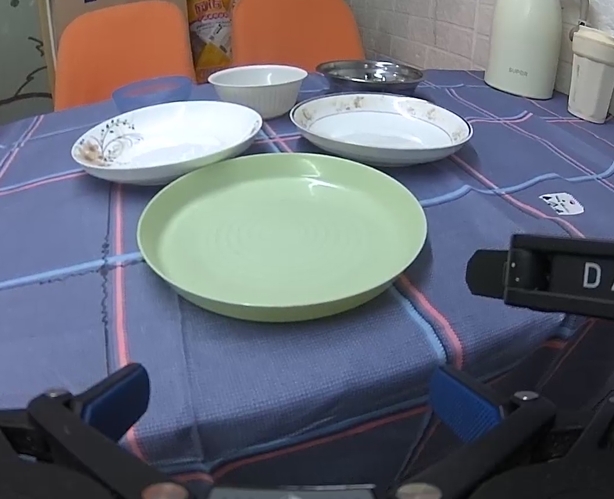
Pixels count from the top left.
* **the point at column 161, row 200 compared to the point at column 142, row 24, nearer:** point at column 161, row 200
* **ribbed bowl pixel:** column 257, row 89
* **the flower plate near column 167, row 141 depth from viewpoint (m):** 0.422
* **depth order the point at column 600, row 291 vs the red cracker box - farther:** No red cracker box in this image.
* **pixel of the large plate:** column 281, row 234
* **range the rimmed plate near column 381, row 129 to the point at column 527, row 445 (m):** 0.404
